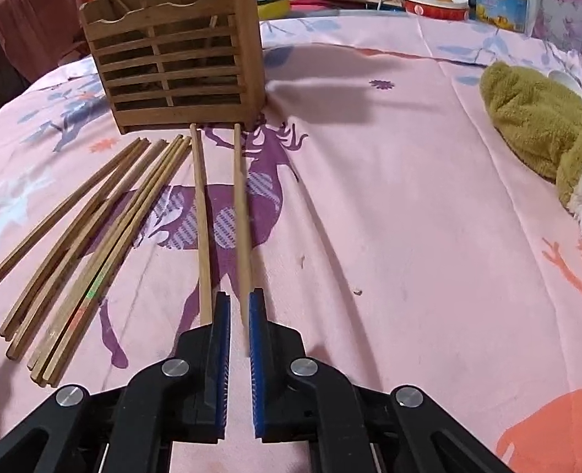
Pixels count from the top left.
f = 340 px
**Question:** From this vantage point, how far off is point [101, 159]? Use cm.
**Answer:** 26.2 centimeters, roughly.

**Question:** I want to know how far point [80, 8] is from the camera. Use cm.
**Answer:** Estimated at 20.0 centimeters.

**Question:** Tell me whether point [26, 233] is closer to the camera than point [48, 110]. Write 1 for yes and 0 for no.
**Answer:** 1

**Question:** dist point [26, 233] to point [259, 338]? Use cm.
**Answer:** 22.6 centimeters

**Question:** Distance of point [477, 107] from the lens? Use cm.
**Answer:** Depth: 27.5 centimeters.

**Question:** Of the two, point [259, 338] and point [275, 183], which is closest to the camera?
**Answer:** Point [259, 338] is nearer.

